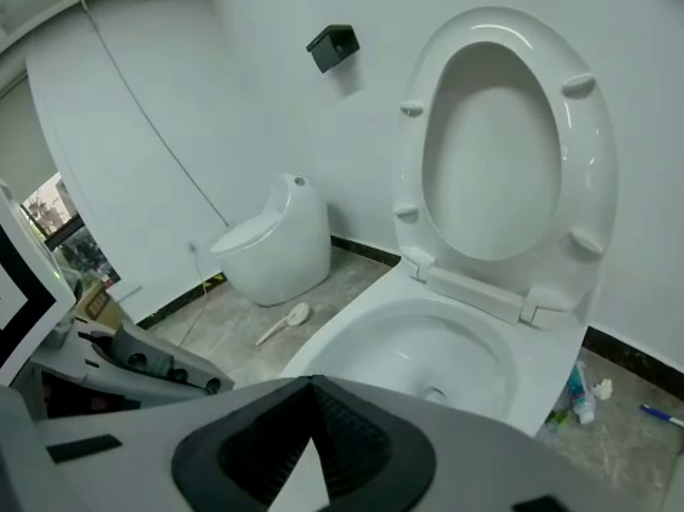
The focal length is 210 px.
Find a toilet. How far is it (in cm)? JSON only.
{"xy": [272, 256], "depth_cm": 105.1}
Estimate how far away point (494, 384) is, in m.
0.286
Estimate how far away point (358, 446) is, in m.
0.062
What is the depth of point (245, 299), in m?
1.420
